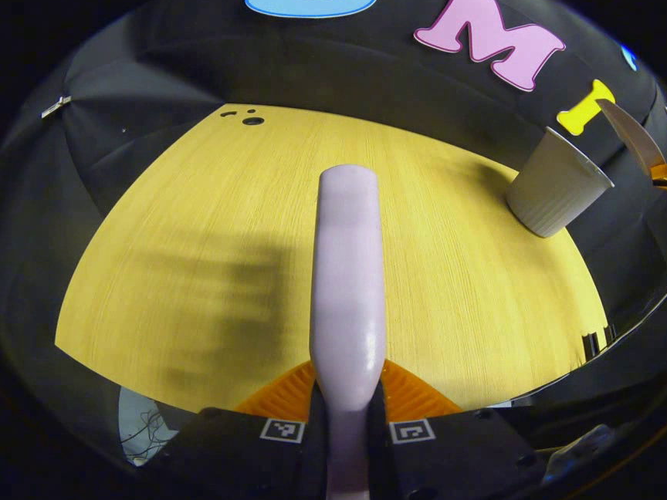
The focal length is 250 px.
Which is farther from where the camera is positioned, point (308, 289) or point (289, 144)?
point (289, 144)

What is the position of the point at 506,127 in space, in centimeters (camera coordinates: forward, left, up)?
(50.3, -49.8, 40.8)

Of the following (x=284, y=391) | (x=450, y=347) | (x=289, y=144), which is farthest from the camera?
(x=289, y=144)

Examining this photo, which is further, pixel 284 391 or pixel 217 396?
pixel 217 396

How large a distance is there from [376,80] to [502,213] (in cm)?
45.0

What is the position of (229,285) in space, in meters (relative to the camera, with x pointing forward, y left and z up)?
(0.241, 0.110, -0.043)

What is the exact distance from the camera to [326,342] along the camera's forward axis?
98 mm

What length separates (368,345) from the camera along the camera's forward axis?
97 mm

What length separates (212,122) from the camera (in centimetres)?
45.9

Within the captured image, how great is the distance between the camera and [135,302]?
0.662 feet

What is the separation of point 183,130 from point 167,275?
0.541 metres

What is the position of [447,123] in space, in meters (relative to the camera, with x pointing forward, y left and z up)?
(0.534, -0.303, 0.389)

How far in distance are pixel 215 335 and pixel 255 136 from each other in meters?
0.421

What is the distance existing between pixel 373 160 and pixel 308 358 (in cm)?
40.6

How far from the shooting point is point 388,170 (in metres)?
0.431

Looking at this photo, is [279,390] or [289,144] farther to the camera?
[289,144]

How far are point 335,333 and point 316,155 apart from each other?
0.400m

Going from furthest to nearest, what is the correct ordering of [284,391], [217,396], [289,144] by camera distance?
[289,144], [217,396], [284,391]

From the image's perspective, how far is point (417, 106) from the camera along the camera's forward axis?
50.3 centimetres

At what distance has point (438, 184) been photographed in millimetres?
441

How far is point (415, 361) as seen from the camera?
221 millimetres

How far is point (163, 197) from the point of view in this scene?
0.982 ft

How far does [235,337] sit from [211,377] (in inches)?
2.07
